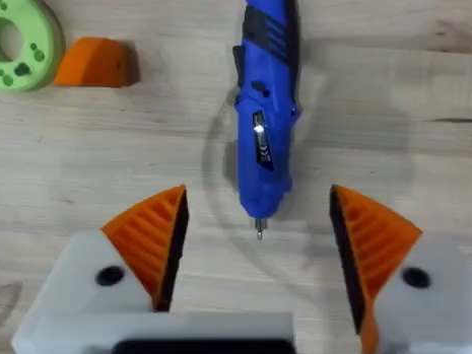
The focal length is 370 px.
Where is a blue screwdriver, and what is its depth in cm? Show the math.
Pixel: (264, 112)
Edge pixels: (237, 116), (297, 116)
Size in the image = 297 - 237 = 60 px
Actual size ≈ 5.1 cm
Distance = focal length * actual size / size in the image = 370 * 5.1 / 60 = 31.4 cm
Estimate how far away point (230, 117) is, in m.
0.350
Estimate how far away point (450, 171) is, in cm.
34.9
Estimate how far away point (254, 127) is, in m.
0.309
